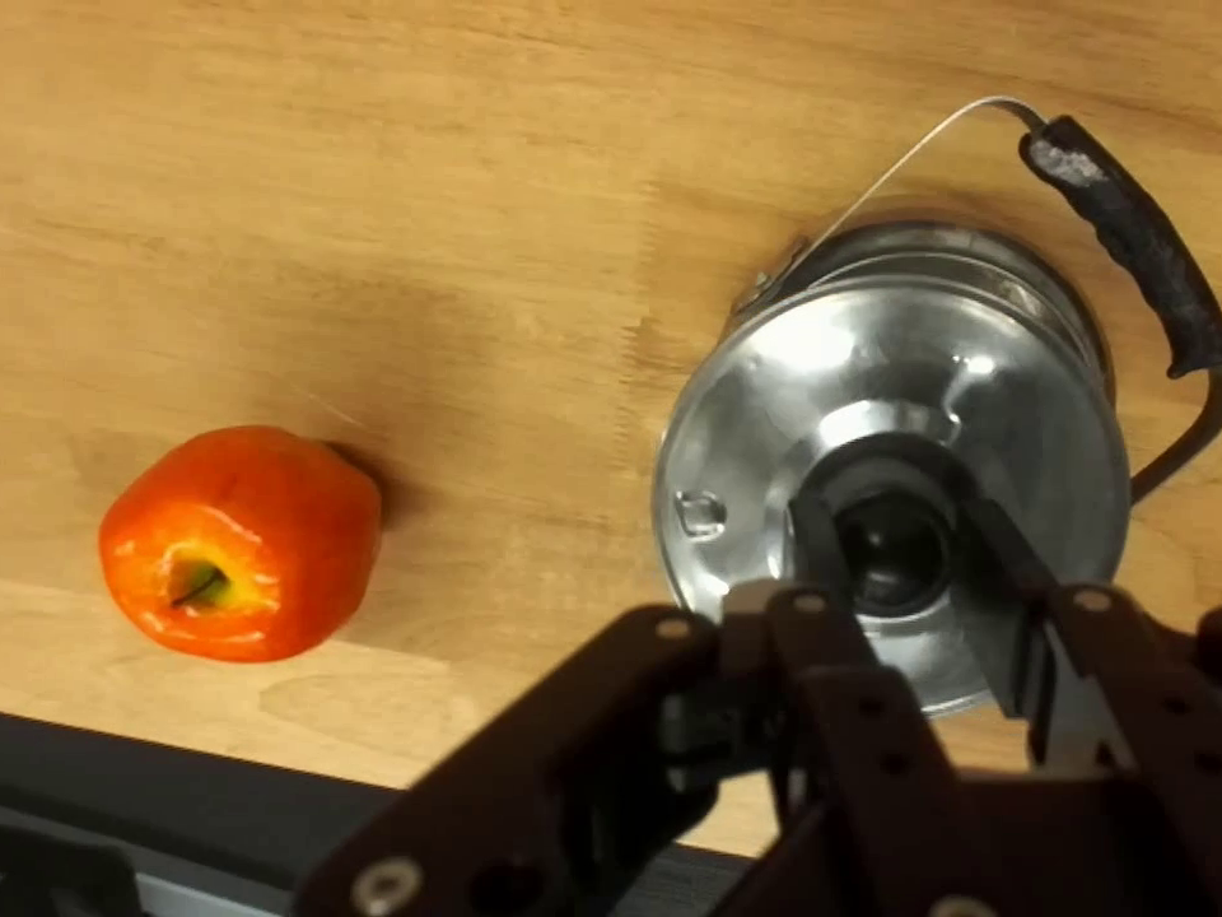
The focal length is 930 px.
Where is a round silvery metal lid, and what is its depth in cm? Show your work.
Position in the image: (881, 354)
Opposite edges: (658, 459), (1113, 415)
Size in pixels = sqrt((1113 - 658)**2 + (459 - 415)**2) = 457 px
Physical size ~ 9.2 cm
Distance from the camera = focal length * physical size / size in pixels = 930 * 9.2 / 457 = 18.7 cm
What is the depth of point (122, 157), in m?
0.32
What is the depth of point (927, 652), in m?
0.19
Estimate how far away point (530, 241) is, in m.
0.31
